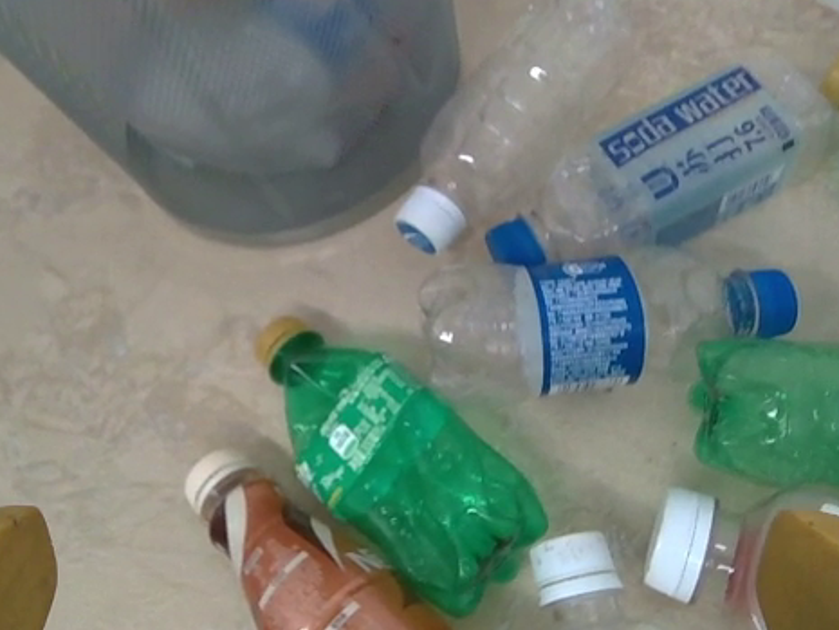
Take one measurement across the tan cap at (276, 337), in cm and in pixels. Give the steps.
Physical span ~ 2.7 cm
Endpoints: (256, 355), (299, 320)
Span in pixels = sqrt((299 - 256)**2 + (355 - 320)**2) = 55 px
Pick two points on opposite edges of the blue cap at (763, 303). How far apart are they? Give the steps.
Physical span ~ 2.9 cm
Endpoints: (728, 303), (798, 303)
Span in pixels = 798 - 728 = 70 px
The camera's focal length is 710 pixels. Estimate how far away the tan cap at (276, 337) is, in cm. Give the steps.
Distance from the camera = focal length * physical span / span in pixels = 710 * 2.7 / 55 = 34.9 cm
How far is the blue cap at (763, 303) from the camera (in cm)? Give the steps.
Distance from the camera = focal length * physical span / span in pixels = 710 * 2.9 / 70 = 29.4 cm
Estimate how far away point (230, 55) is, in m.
0.276
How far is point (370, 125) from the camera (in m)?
0.351
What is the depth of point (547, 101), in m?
0.352
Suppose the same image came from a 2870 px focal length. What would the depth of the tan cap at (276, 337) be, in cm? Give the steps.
Distance from the camera = focal length * physical span / span in pixels = 2870 * 2.7 / 55 = 140.9 cm
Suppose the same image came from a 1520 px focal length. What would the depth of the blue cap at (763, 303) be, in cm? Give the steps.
Distance from the camera = focal length * physical span / span in pixels = 1520 * 2.9 / 70 = 63.0 cm
